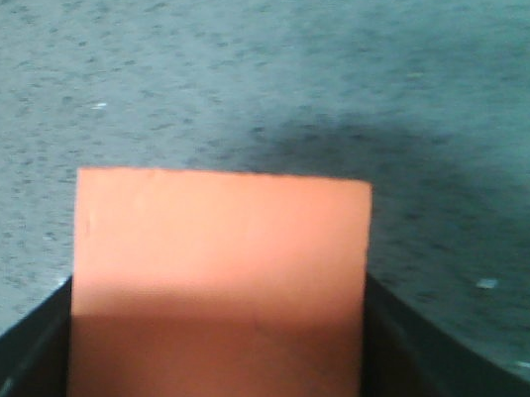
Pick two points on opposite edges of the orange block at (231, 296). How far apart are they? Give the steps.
Physical size ≈ 5.4 cm
Edge pixels: (73, 289), (362, 302)
Size in the image = √((362 − 73)² + (302 − 289)²) = 289 px
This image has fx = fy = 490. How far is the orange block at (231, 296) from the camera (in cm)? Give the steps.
Distance = focal length × physical size / size in the image = 490 × 5.4 / 289 = 9.2 cm
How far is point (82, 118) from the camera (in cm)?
23.2
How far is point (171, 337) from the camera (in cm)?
8.7
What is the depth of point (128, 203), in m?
0.09
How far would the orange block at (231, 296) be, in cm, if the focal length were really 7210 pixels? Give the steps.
Distance = focal length × physical size / size in the image = 7210 × 5.4 / 289 = 134.7 cm
